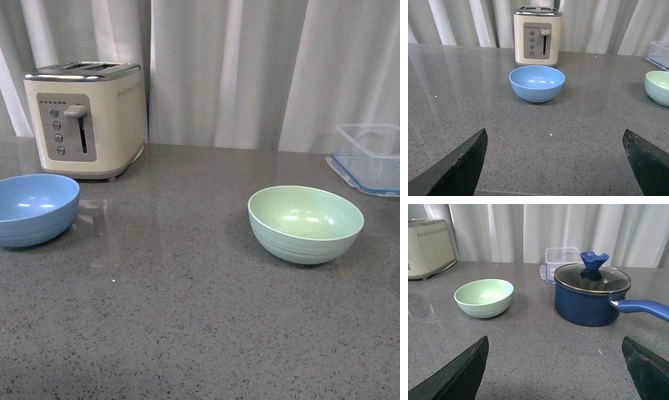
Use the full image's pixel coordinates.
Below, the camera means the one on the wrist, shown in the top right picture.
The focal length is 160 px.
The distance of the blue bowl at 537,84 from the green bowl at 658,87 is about 0.298 metres.
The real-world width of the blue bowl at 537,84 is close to 0.117 metres.
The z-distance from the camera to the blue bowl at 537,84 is 0.457 metres.
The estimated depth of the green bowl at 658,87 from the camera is 0.380 metres.
